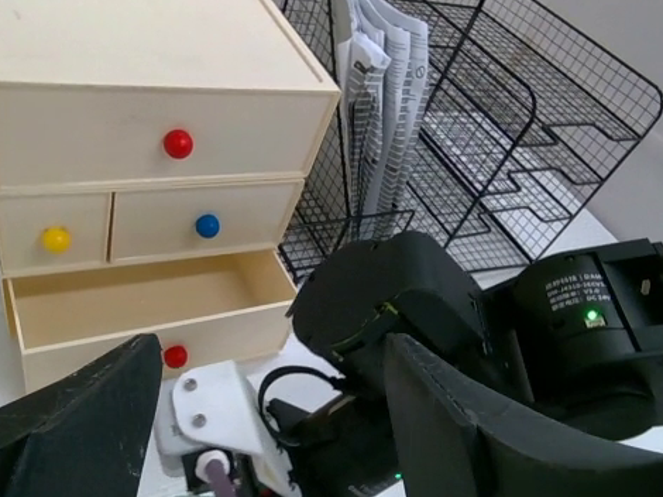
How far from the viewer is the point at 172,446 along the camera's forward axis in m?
0.23

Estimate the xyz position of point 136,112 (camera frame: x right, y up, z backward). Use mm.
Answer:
(-119, 83, -334)

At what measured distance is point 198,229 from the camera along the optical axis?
0.43 meters

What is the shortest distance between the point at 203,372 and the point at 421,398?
17.2cm

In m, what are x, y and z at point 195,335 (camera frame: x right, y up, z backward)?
(-0.108, -0.069, -0.429)

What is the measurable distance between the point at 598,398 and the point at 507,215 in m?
0.62

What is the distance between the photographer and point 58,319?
1.483 ft

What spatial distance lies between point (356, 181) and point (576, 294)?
32.8cm

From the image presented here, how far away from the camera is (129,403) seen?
11.7 cm

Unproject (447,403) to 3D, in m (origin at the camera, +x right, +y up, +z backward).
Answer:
(0.019, -0.026, -0.093)

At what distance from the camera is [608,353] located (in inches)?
8.67

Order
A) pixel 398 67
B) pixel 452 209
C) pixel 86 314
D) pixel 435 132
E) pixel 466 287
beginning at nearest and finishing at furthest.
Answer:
pixel 466 287, pixel 86 314, pixel 398 67, pixel 452 209, pixel 435 132

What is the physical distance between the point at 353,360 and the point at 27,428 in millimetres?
164

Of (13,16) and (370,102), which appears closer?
(13,16)

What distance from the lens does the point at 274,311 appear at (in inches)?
18.04

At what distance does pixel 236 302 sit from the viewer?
1.766 ft

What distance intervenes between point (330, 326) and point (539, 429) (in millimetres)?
157

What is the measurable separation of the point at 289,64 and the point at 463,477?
36.4 cm

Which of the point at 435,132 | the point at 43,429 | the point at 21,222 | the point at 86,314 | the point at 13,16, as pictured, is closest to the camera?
the point at 43,429

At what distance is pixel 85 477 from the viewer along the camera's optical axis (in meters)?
0.09

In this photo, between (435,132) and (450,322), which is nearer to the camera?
(450,322)

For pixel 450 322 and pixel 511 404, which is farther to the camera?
pixel 450 322

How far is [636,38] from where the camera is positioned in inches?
33.39
